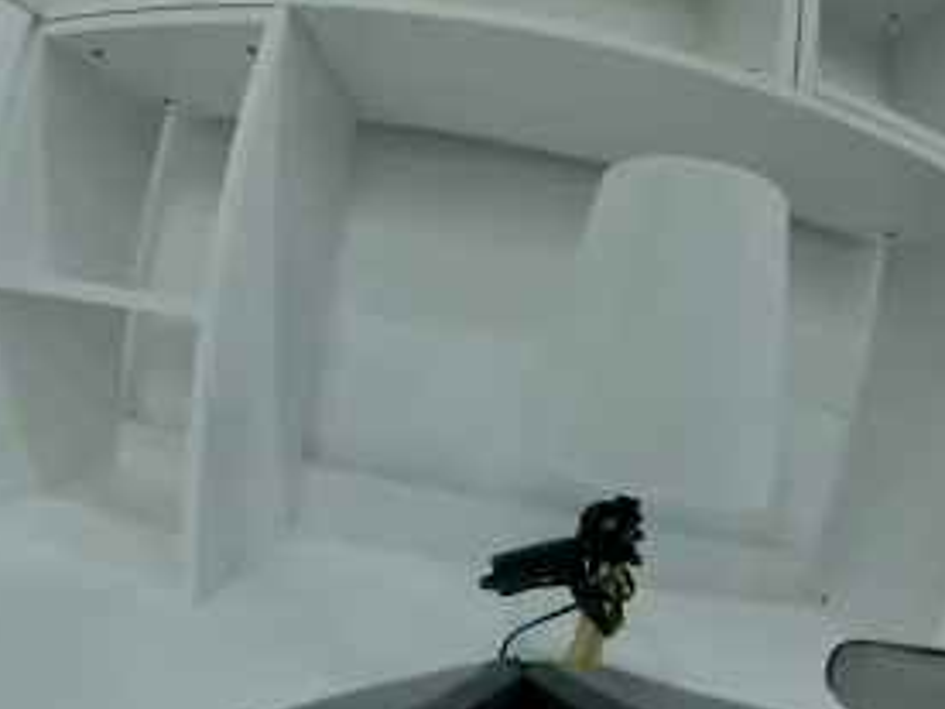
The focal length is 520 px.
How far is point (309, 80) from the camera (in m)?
0.414
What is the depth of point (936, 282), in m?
0.509
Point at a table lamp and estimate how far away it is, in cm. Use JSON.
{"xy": [669, 357], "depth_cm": 24.4}
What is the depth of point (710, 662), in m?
0.486
